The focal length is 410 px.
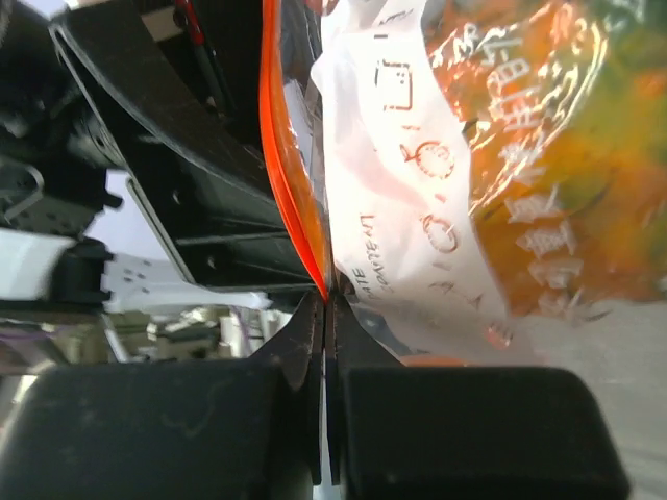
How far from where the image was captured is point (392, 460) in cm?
3.0

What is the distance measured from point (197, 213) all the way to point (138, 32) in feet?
0.198

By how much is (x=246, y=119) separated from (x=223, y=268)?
63mm

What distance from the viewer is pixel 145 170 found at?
13.4 centimetres

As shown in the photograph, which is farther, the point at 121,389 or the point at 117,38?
the point at 117,38

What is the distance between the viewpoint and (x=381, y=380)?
34 mm

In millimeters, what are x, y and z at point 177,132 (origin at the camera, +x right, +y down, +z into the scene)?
(-47, -35, 121)

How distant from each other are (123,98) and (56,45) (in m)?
0.021

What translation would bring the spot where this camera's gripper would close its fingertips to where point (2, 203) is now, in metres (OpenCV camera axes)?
(-0.185, -0.044, 0.079)

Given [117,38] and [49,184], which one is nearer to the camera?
[117,38]

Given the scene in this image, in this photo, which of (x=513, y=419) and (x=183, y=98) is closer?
(x=513, y=419)

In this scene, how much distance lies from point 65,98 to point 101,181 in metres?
0.071

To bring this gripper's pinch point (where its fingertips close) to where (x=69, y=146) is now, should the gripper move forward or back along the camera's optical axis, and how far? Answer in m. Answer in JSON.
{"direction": "forward", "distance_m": 0.072}

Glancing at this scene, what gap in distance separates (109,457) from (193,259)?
129mm

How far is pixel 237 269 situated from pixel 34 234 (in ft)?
0.619

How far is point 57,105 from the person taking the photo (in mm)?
182

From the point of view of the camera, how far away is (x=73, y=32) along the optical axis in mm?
106

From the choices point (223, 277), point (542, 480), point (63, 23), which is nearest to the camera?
point (542, 480)

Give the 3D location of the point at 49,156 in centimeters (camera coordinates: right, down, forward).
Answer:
(-15.4, -5.0, 21.8)

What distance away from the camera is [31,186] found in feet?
0.720

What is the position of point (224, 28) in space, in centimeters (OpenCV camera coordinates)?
(-4.3, -8.6, 15.7)

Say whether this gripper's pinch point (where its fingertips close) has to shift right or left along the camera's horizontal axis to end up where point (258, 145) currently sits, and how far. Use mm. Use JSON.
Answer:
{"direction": "left", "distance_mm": 30}

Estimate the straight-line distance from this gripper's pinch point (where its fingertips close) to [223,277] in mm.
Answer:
43

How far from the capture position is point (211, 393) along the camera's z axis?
3.4 centimetres

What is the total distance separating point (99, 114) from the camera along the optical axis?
121 mm

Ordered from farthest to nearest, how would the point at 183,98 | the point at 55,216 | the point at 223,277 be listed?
the point at 55,216 > the point at 223,277 > the point at 183,98

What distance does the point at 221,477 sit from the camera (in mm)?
30
